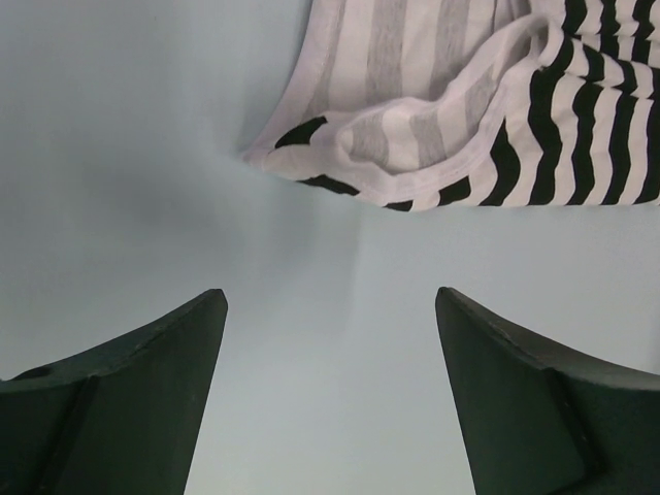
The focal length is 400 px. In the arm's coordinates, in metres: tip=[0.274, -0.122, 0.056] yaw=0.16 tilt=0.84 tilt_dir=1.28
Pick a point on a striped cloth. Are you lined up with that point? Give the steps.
Striped cloth: pixel (420, 105)
Where the gripper would land if lowered straight down: (288, 272)
Error right in the picture ≈ 0.062 m
Error up in the picture ≈ 0.077 m
Picture right, in the arm's axes = (cos(yaw), sin(yaw)) = (cos(0.16), sin(0.16)) = (0.987, 0.159)
Picture up, in the arm's axes = (-sin(yaw), cos(yaw)) = (-0.159, 0.987)
Move = error right × picture right + error up × picture up = 0.062 × (0.987, 0.159) + 0.077 × (-0.159, 0.987) = (0.049, 0.086) m
Goal = tip + move = (0.274, -0.122) + (0.049, 0.086) = (0.323, -0.036) m
Distance to move = √(0.049² + 0.086²) = 0.099 m
Lined up (within 0.02 m)? 0.099 ≥ 0.02, so no
